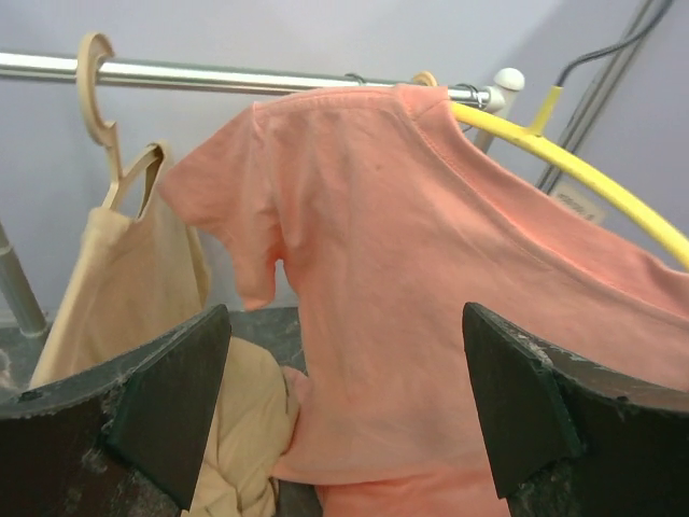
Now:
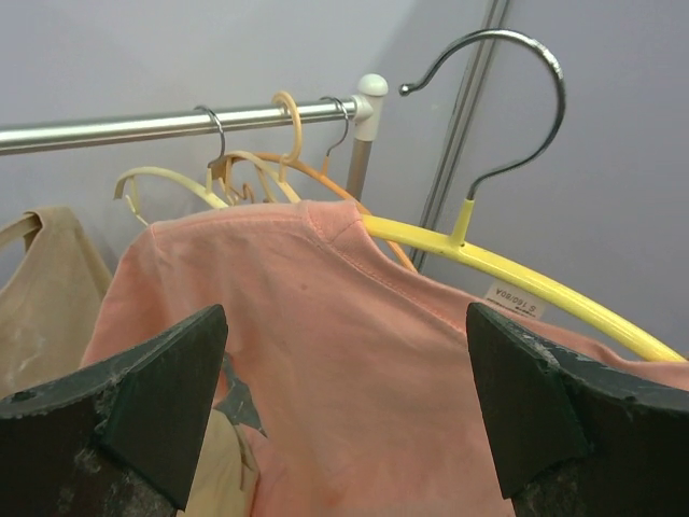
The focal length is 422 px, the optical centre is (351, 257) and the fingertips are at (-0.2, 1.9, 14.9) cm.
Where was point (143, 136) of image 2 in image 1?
[282, 91]
